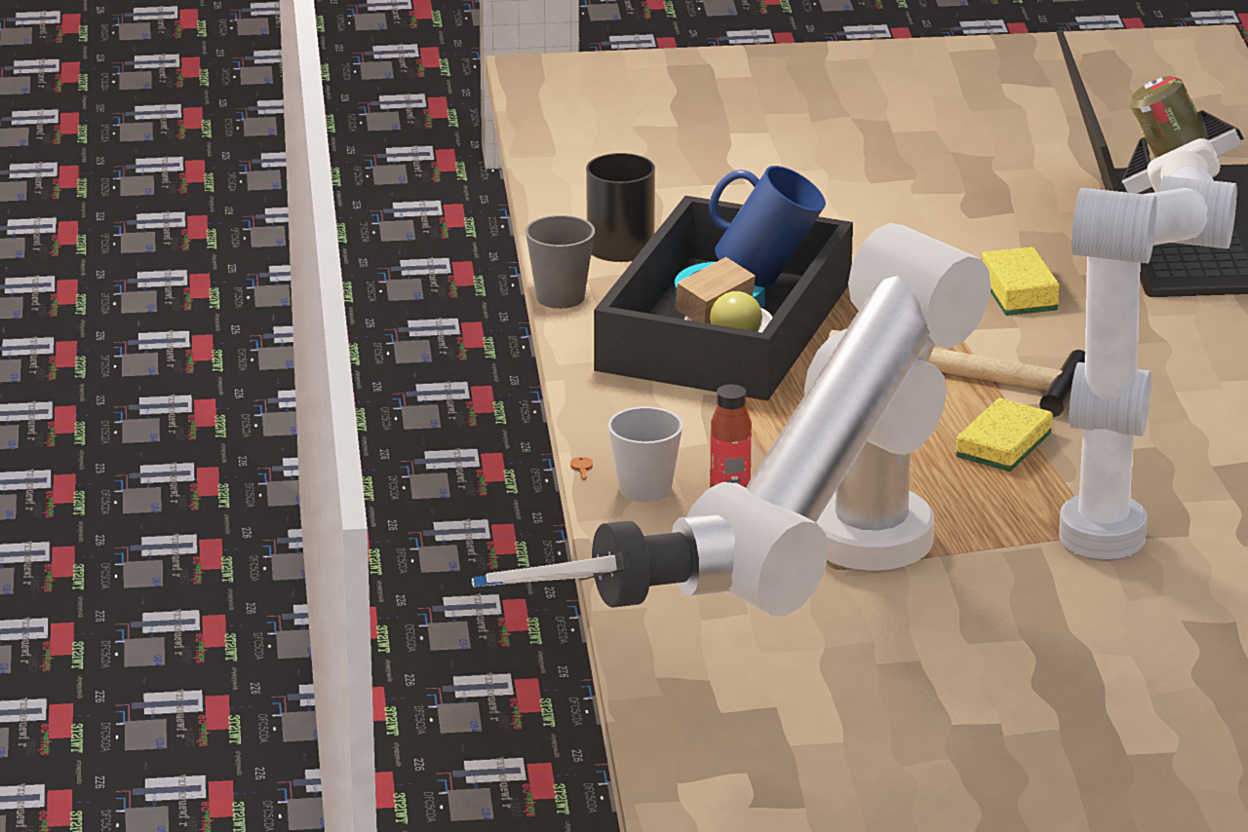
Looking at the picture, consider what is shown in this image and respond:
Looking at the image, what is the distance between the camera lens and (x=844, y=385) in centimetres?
436.5

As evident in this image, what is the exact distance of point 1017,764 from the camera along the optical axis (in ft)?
13.91

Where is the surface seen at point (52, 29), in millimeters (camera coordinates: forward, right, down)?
(7298, -924, -625)

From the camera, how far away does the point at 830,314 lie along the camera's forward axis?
5.04 meters

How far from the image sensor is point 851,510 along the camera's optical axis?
4548 mm

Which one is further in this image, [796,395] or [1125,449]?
[796,395]

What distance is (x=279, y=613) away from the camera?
5716mm

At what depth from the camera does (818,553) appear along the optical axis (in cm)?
426.2

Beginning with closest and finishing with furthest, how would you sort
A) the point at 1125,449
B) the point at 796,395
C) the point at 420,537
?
the point at 1125,449, the point at 796,395, the point at 420,537

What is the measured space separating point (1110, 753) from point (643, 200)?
112.2 centimetres

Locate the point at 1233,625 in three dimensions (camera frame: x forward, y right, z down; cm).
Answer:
(445.8, 60.2, 20.7)

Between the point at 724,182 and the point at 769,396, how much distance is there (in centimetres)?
28.7

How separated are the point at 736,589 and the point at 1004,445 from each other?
0.58 meters

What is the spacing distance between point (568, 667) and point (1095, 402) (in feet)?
4.18

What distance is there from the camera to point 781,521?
422.5cm

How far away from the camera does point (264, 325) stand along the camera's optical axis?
639.9 cm

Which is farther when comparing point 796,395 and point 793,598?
point 796,395
